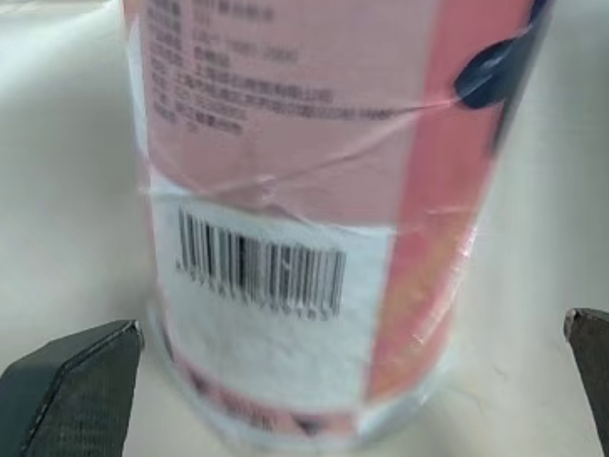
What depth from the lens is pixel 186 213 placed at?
0.10 meters

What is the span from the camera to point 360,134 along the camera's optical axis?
0.08 meters

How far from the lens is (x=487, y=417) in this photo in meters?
0.12

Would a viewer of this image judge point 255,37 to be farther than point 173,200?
No

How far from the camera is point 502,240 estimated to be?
0.17 metres

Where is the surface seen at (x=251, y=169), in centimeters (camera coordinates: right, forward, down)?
(-0.7, 8.7, -0.8)

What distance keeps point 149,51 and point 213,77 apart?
11mm

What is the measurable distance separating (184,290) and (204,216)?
0.72 inches

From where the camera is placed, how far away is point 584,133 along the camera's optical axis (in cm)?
21.8

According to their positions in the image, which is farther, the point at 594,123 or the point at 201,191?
the point at 594,123

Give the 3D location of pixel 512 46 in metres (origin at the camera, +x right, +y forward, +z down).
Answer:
(0.025, 0.082, -0.022)

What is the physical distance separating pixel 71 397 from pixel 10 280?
3.40 inches

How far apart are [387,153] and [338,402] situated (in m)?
0.05

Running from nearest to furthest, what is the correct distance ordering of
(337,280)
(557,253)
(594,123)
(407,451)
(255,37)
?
(255,37), (337,280), (407,451), (557,253), (594,123)

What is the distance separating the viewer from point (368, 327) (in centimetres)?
10.5

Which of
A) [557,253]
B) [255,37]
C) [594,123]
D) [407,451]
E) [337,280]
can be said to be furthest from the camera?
[594,123]

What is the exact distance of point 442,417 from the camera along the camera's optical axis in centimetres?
12.4

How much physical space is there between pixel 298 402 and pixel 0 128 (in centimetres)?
14.5

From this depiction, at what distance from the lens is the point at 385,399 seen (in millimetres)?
120

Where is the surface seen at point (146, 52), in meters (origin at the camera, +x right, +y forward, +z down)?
(-0.020, 0.086, -0.022)

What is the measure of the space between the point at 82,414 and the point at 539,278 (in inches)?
4.54

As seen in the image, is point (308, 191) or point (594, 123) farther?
point (594, 123)

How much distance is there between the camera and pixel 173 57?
8.3 centimetres
